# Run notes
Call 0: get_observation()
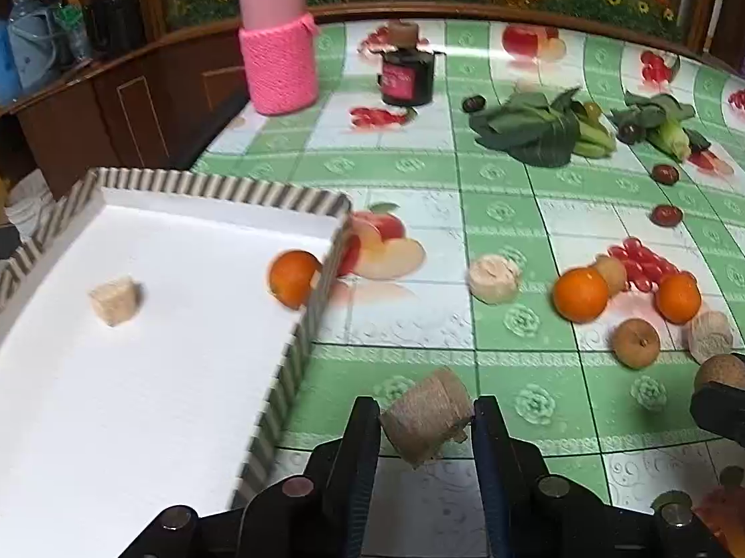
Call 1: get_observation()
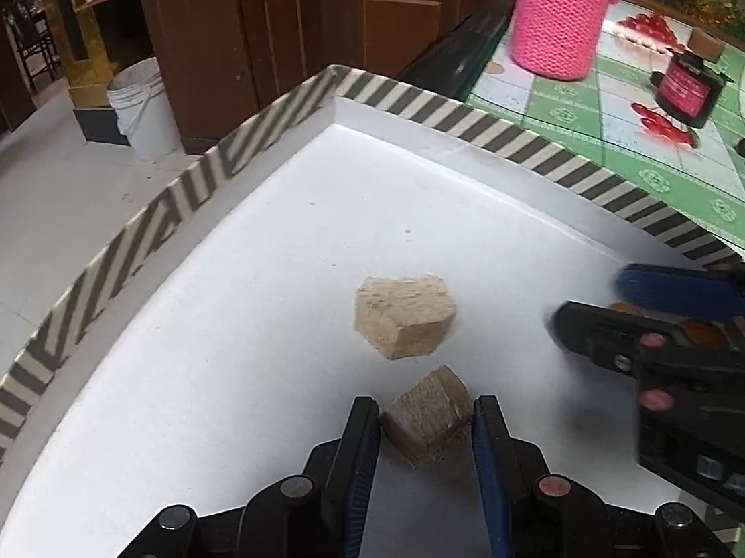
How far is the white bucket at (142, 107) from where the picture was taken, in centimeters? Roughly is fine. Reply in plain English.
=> I'd say 116 cm.
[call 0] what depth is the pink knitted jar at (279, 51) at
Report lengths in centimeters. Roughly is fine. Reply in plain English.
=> I'd estimate 33 cm.
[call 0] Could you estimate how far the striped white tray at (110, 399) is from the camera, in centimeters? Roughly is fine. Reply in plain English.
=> 17 cm.
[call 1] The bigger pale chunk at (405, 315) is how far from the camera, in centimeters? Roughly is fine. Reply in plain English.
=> Approximately 13 cm.
